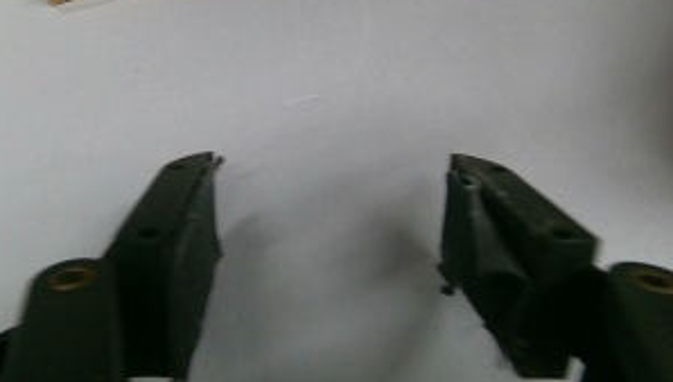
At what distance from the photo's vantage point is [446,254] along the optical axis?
0.364ft

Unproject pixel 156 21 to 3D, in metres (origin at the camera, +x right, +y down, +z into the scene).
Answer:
(-0.053, -0.050, 0.139)

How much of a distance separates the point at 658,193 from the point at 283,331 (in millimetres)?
103

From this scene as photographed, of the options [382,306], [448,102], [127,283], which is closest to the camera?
[127,283]

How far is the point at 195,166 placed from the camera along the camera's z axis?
0.293ft

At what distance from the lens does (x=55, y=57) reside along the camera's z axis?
0.128 metres

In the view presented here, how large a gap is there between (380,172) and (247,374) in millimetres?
57

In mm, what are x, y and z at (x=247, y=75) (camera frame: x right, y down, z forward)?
(-25, -32, 134)

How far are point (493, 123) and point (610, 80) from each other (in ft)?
0.142

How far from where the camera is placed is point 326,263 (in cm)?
11.2

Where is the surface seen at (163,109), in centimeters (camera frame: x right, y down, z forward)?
(-4.6, -2.1, 12.5)

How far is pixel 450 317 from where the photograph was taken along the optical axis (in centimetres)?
11.1

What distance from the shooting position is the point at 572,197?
0.425 feet

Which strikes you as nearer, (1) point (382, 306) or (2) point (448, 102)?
(1) point (382, 306)

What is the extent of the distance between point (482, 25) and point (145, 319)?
13.2 centimetres

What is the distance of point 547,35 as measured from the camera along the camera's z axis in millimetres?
156

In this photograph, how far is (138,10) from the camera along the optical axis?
14.0 centimetres

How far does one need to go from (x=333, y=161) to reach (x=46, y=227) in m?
0.069

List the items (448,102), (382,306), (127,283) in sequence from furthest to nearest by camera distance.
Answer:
1. (448,102)
2. (382,306)
3. (127,283)

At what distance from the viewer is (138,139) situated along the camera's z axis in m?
0.120

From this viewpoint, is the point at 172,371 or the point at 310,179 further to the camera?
the point at 310,179

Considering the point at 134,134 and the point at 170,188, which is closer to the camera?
the point at 170,188

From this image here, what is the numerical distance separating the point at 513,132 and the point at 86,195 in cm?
11.1
